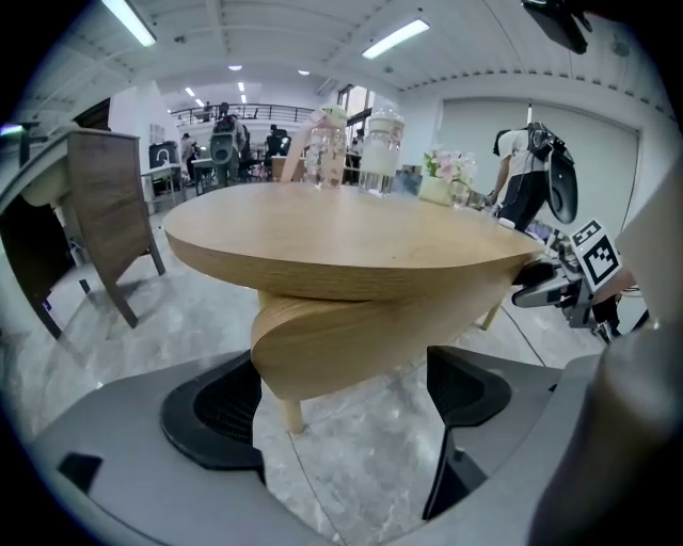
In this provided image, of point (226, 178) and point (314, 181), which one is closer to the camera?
point (314, 181)

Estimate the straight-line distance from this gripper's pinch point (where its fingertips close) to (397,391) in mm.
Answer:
430

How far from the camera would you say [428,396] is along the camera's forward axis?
1.232 ft

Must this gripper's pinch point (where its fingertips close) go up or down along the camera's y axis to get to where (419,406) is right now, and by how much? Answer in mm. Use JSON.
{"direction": "down", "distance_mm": 325}

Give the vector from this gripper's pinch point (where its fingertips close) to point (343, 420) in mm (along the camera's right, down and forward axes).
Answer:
(-15, 322, 212)

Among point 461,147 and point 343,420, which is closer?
point 343,420

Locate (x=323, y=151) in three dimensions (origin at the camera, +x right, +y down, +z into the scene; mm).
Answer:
(-45, -244, 285)

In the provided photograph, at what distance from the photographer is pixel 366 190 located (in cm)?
31.8

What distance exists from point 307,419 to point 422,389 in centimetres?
33.2

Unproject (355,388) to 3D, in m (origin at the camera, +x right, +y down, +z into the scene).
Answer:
(0.028, 0.327, 0.394)

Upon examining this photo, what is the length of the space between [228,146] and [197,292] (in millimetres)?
2105

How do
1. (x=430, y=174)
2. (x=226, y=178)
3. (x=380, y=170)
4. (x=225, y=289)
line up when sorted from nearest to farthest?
(x=380, y=170) < (x=430, y=174) < (x=225, y=289) < (x=226, y=178)

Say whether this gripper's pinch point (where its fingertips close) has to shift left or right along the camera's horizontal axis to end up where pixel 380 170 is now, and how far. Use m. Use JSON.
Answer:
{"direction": "right", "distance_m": 0.061}

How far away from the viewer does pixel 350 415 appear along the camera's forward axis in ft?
1.095

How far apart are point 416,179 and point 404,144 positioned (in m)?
1.069

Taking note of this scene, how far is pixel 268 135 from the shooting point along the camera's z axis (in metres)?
2.577

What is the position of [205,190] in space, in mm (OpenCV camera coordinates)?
(-2480, -1441, 2157)

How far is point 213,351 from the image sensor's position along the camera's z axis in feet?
1.312

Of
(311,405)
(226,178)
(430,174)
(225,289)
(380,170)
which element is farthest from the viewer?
(226,178)

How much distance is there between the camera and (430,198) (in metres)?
0.436

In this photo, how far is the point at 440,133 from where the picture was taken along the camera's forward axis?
2.330 m

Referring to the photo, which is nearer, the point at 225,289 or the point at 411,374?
the point at 411,374

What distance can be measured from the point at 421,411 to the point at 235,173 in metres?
3.206

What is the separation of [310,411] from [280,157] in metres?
3.229

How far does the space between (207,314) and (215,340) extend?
14.7 cm

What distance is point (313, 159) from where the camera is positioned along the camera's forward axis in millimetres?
297

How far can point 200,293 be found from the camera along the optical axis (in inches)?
23.20
